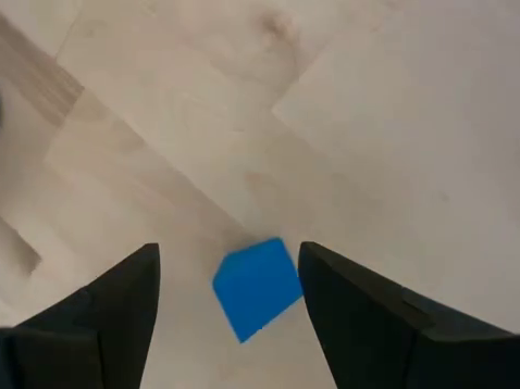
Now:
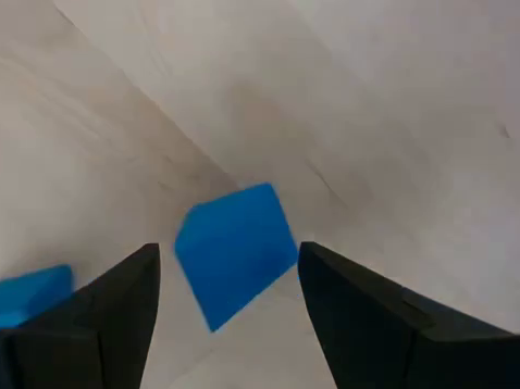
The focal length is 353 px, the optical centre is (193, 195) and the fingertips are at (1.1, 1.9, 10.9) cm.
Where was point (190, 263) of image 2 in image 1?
[224, 294]
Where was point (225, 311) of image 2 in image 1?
[250, 328]
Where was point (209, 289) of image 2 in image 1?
[238, 312]
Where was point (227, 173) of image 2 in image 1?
[249, 230]
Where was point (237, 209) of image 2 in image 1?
[256, 256]
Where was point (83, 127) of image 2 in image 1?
[146, 201]
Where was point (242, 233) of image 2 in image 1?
[259, 272]
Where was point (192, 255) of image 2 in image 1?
[225, 289]
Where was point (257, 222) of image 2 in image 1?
[270, 265]
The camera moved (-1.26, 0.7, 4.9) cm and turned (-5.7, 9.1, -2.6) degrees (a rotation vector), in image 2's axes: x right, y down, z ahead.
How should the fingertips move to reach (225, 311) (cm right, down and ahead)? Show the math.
In image 1: (250, 328)
Lens distortion: small
With the camera's turn undone = (250, 328) rotated by (5.7, -9.1, 2.6) degrees = (187, 289)
Shift in x = 187 - 225 = -38 px
Pixels from centre = 187 - 193 = -6 px
Depth = (focal length * move right - pixels from centre * move ahead) / shift = (353 * (-1.26) - (-6) * 4.9) / (-38) = (-444.78 - (-29.4)) / (-38) = -415.38 / (-38) = 10.9 cm
Right of the camera = (x - centre x) * depth / focal length = (225 - 193) * 10.9 / 353 = 1.0 cm
Down from the camera = (y - centre y) * depth / focal length = (311 - 195) * 10.9 / 353 = 3.6 cm
From the fingertips = (right, down, depth) - fingertips = (1.0, 3.6, 10.9) - (1.1, 1.9, 10.9) = (-0.1, 1.7, 0.0) cm
Is that point where the fingertips would close? maybe
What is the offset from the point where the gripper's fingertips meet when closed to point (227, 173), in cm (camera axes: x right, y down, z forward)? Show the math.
In image 1: (249, 230)
Lens distortion: small
With the camera's turn undone = (249, 230) rotated by (5.7, -9.1, 2.6) degrees = (191, 196)
Shift in x = 191 - 227 = -36 px
Pixels from centre = 191 - 193 = -2 px
Depth = (focal length * move right - pixels from centre * move ahead) / shift = (353 * (-1.26) - (-2) * 4.9) / (-36) = (-444.78 - (-9.8)) / (-36) = -434.98 / (-36) = 12.1 cm
Right of the camera = (x - centre x) * depth / focal length = (227 - 193) * 12.1 / 353 = 1.2 cm
Down from the camera = (y - centre y) * depth / focal length = (173 - 195) * 12.1 / 353 = -0.8 cm
From the fingertips = (right, down, depth) - fingertips = (1.2, -0.8, 12.1) - (1.1, 1.9, 10.9) = (0.1, -2.7, 1.2) cm
Is that point where the fingertips would close? no
